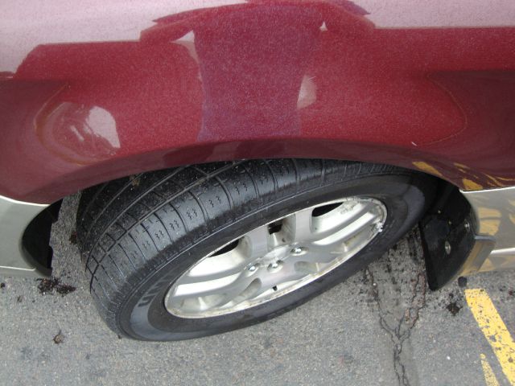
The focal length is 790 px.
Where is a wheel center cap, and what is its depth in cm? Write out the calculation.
Location: (276, 254)
Edge pixels: (261, 261), (290, 248)
Apparent span = √((290 - 261)² + (261 - 248)²) = 32 px
Physical span ≈ 6.2 cm
Distance from the camera = focal length · physical span / apparent span = 790 · 6.2 / 32 = 153.1 cm
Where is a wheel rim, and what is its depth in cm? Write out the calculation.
Location: (277, 258)
Edge pixels: (167, 308), (385, 208)
Apparent span = √((385 - 167)² + (308 - 208)²) = 240 px
Physical span ≈ 45.4 cm
Distance from the camera = focal length · physical span / apparent span = 790 · 45.4 / 240 = 149.4 cm
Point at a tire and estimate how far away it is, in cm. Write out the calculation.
Location: (212, 219)
Edge pixels: (87, 265), (432, 183)
Apparent span = √((432 - 87)² + (265 - 183)²) = 355 px
Physical span ≈ 58.8 cm
Distance from the camera = focal length · physical span / apparent span = 790 · 58.8 / 355 = 130.9 cm
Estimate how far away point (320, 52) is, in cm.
110.3
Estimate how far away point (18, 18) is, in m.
1.070
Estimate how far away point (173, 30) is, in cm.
107.7
